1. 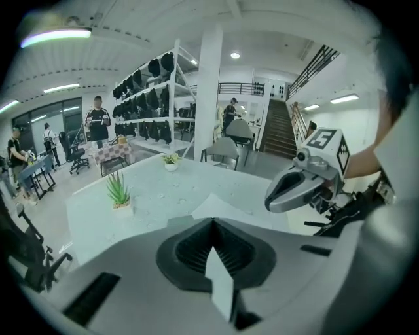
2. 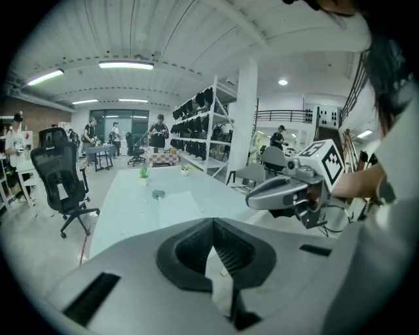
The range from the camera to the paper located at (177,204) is 0.4 meters.
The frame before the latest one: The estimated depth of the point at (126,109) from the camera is 1.3 meters.
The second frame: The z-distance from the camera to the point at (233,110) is 5.3 meters.
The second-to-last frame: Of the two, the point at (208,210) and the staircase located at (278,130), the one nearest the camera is the point at (208,210).
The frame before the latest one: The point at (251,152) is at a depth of 2.9 meters.
